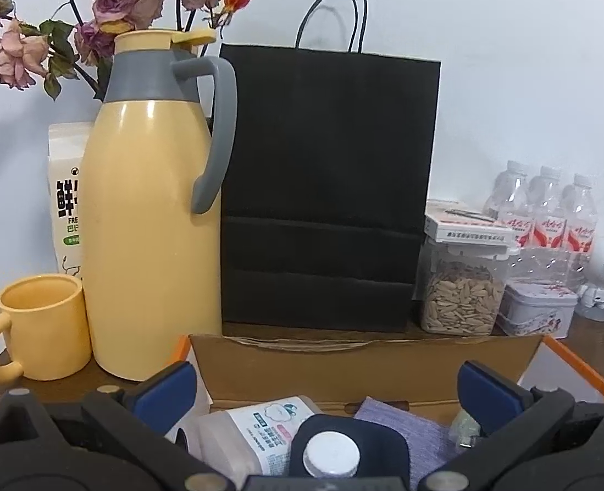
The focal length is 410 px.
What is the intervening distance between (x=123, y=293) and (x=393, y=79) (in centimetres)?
35.0

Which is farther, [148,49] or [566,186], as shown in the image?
[566,186]

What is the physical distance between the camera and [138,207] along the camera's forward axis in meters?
0.31

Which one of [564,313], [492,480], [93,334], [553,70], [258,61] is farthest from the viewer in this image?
[553,70]

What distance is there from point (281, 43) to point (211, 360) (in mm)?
418

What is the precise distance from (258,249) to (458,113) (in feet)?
1.12

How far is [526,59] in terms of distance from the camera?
50.8cm

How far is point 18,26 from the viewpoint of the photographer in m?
0.30

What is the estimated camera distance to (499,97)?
527 millimetres

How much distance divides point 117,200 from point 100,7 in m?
0.20

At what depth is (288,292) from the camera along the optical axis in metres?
0.48

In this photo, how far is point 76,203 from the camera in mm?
399

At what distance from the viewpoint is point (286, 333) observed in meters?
0.48

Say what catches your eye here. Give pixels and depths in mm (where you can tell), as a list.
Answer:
- black paper bag (325, 182): 458 mm
- purple cloth (408, 432)
- seed jar (463, 292): 467 mm
- white cap (332, 454): 195 mm
- yellow mug (39, 330): 313 mm
- yellow thermos jug (149, 226): 318 mm

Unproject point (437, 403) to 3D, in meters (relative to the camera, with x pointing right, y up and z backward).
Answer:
(0.123, -0.144, -0.342)

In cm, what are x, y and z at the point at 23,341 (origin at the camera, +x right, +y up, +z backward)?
(-25.9, -8.5, -30.9)

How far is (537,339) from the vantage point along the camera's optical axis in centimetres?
33.6

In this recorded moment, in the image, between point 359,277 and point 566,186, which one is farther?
point 566,186
